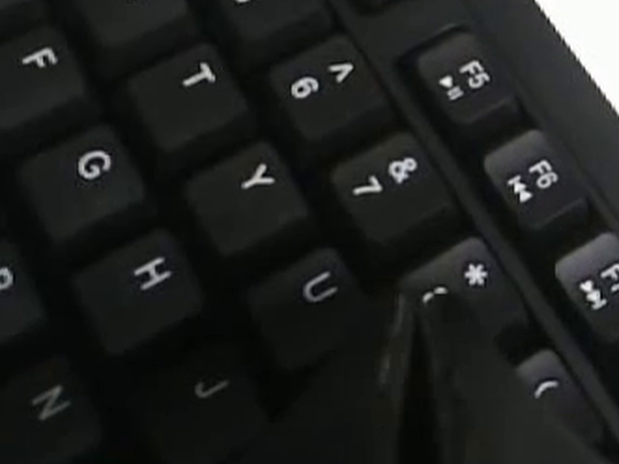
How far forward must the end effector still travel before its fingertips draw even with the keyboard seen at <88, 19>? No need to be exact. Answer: About 4 cm.
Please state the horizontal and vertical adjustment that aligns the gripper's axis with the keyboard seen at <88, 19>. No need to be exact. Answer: Left: 5 cm / up: 4 cm.
